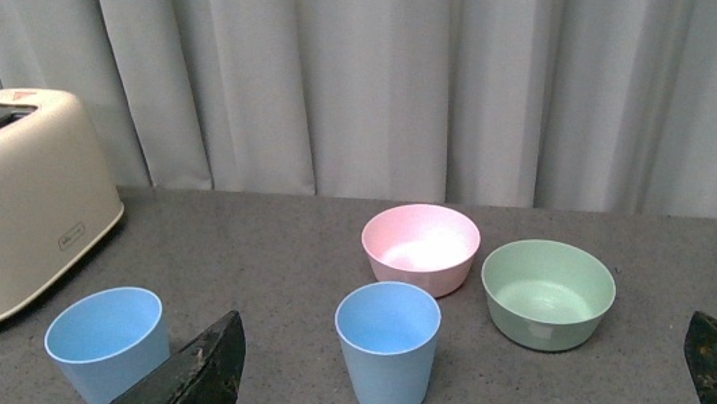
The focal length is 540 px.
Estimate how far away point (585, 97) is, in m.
0.644
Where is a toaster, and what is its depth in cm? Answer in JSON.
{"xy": [47, 192], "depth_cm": 52.4}
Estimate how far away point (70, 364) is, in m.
0.353
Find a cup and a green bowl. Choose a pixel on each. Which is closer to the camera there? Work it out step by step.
Cup: pixel (386, 320), depth ≈ 43.5 cm
Green bowl: pixel (548, 289), depth ≈ 53.5 cm
Compare the depths: 43.5 < 53.5
Answer: cup
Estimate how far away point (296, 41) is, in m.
0.603
